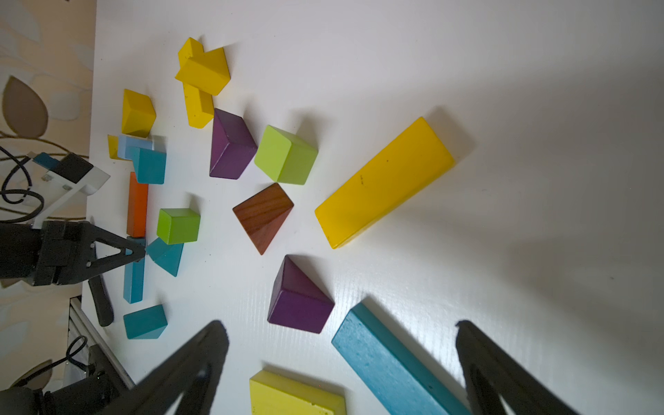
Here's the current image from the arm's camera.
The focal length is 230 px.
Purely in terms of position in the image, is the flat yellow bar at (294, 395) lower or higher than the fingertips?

lower

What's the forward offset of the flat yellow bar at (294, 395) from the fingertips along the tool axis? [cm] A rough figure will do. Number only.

3

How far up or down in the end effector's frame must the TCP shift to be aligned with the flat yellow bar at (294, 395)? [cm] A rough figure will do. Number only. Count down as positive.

11

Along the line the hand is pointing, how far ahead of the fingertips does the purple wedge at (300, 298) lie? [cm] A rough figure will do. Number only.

5

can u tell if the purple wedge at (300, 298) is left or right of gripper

left

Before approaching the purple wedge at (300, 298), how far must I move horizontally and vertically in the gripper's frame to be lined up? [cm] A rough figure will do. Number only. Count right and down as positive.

(-3, 4)

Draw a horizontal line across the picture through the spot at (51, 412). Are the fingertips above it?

yes

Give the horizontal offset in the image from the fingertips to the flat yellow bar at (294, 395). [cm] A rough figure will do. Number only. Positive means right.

-3

